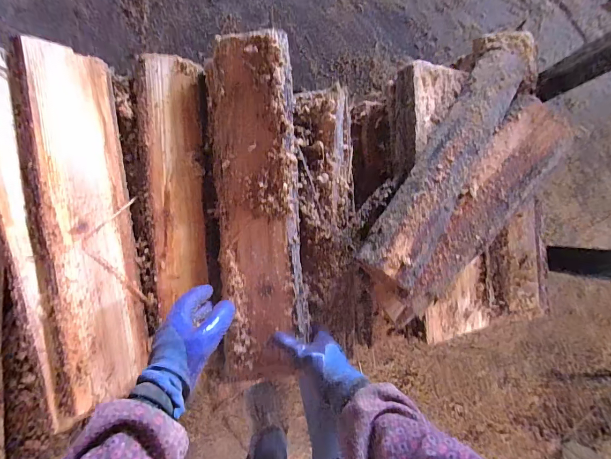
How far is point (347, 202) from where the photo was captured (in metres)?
0.603

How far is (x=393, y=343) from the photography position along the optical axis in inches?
43.68

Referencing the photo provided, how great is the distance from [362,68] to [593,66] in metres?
0.597

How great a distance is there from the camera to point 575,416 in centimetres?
121.8

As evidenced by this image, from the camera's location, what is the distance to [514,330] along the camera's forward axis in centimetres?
116.3

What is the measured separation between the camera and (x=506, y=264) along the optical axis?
2.304 feet

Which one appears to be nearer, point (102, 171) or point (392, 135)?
point (102, 171)

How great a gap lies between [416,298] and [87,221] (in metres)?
0.497

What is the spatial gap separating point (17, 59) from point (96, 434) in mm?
452

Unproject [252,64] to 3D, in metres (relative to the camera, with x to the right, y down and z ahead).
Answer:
(-0.078, -0.243, 0.511)

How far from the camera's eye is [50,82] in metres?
0.460

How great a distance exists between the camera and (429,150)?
609 millimetres

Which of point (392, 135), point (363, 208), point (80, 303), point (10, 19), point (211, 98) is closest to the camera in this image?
point (80, 303)

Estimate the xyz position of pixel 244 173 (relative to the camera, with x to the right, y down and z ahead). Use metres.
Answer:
(-0.091, -0.084, 0.520)

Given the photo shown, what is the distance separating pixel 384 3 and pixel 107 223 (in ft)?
3.535

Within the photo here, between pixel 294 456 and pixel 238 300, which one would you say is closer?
pixel 238 300

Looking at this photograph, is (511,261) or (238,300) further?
(511,261)

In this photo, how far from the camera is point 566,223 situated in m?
1.185

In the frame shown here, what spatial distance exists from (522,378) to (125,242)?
130.6 centimetres

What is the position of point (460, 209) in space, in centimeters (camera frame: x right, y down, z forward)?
(26.3, -3.4, 59.0)

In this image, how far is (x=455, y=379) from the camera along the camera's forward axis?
1.151m

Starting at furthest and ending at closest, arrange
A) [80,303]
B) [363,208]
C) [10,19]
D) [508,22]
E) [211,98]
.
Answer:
[508,22]
[10,19]
[363,208]
[211,98]
[80,303]

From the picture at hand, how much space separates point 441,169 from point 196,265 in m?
0.432
